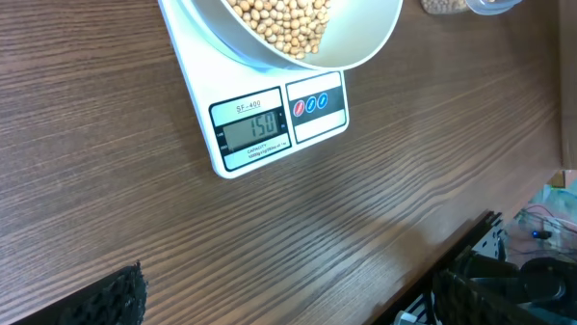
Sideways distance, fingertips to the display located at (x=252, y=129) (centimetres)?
3.6 cm to the left or so.
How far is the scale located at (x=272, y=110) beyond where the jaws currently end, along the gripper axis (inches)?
7.6 in in the pointing direction.
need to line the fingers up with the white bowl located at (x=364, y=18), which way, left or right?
For the white bowl located at (x=364, y=18), it's right.
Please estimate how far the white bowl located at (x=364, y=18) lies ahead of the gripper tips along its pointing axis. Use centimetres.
20.1 cm from the fingertips.
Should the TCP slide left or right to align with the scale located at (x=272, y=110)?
Left.
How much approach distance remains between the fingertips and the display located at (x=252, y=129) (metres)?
Approx. 0.178 m.
